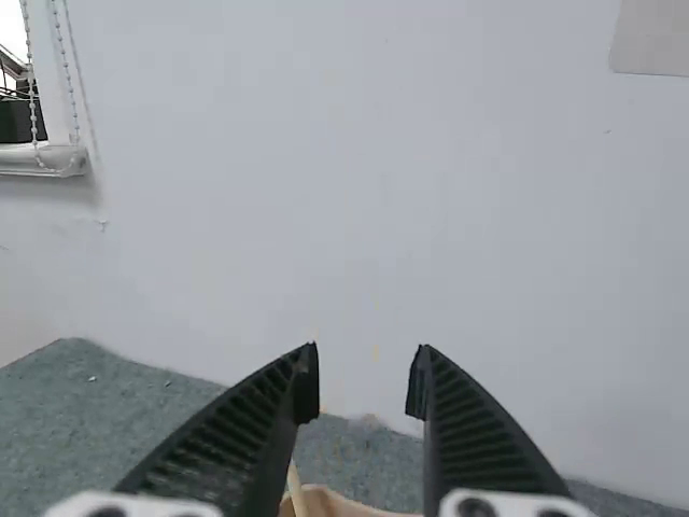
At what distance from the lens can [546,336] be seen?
1.261ft

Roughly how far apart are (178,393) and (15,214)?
307 millimetres

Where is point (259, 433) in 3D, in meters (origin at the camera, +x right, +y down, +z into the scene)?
(-0.017, 0.032, 0.089)

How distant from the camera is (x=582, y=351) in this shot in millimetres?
378

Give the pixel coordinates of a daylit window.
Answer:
(13,108)

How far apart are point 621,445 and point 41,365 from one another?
62.4 cm

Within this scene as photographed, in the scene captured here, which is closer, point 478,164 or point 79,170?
point 478,164

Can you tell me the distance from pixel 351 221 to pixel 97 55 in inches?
11.56

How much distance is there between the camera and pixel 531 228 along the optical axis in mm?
358

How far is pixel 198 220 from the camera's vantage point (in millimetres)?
484

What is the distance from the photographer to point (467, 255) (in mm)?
386

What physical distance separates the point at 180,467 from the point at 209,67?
0.405 m

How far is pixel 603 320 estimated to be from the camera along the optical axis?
362 mm

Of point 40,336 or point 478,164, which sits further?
point 40,336

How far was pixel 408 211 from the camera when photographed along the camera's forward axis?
39.2 cm

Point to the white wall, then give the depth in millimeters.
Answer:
(377, 162), 388 millimeters

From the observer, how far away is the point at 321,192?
0.418 meters

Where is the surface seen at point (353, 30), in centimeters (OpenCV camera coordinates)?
(-0.1, -16.9, 36.1)

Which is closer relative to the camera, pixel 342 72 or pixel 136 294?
pixel 342 72
